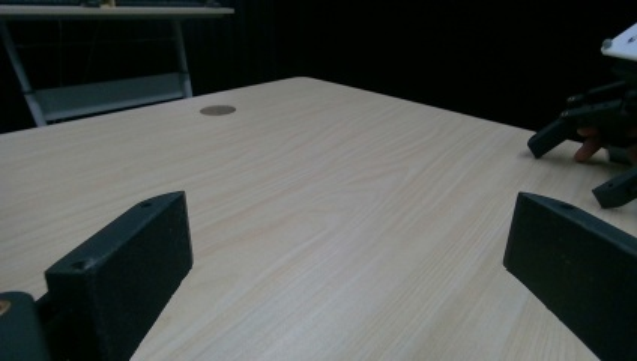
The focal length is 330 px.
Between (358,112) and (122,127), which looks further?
(358,112)

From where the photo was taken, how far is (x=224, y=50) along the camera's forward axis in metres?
2.396

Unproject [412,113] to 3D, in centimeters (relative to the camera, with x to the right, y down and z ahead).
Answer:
(13.5, -9.6, 47.0)

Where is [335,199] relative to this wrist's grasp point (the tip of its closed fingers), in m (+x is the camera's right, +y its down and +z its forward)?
(0.005, 0.008, 0.154)

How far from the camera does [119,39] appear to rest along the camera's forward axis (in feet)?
6.024

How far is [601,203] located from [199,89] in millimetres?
2482

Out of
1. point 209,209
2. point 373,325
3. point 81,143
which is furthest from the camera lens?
point 81,143

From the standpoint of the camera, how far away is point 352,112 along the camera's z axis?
0.467m

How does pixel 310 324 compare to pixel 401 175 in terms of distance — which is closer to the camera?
pixel 310 324

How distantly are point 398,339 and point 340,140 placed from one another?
0.248 metres

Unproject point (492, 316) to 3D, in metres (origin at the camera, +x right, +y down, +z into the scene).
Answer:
(0.093, 0.073, 0.173)

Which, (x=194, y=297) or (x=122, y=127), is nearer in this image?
(x=194, y=297)

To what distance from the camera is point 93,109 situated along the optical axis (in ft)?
5.701

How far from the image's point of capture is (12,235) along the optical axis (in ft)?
0.716

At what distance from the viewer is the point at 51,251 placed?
20.6 centimetres

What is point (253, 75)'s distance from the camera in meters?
2.646

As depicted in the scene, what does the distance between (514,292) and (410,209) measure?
0.091 metres

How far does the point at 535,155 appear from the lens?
1.143 ft

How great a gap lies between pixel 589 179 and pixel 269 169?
30.8 centimetres

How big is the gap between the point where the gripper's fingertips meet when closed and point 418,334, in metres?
0.095

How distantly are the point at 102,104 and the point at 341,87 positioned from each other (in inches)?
67.32

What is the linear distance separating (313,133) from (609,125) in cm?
30.0

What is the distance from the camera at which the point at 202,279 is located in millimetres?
190

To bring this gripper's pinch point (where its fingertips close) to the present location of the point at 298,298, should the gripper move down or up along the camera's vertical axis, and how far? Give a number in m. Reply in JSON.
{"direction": "down", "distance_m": 0.058}

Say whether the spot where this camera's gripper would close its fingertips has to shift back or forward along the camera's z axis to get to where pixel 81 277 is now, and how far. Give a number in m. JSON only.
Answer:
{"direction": "back", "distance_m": 0.060}

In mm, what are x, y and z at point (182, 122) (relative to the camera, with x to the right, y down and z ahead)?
(-172, -73, 413)

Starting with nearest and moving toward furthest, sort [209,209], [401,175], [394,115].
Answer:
[209,209] < [401,175] < [394,115]
